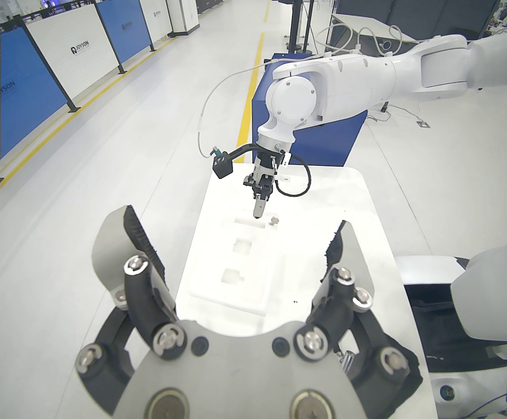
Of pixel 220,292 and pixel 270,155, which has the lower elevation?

Pixel 220,292

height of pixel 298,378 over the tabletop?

About 17.4 inches

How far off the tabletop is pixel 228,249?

About 1.0 inches

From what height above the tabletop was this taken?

About 20.3 inches

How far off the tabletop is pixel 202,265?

About 0.9 inches

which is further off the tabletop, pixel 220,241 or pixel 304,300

Pixel 220,241

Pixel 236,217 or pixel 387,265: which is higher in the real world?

Pixel 236,217

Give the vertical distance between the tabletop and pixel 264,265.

About 1.2 inches

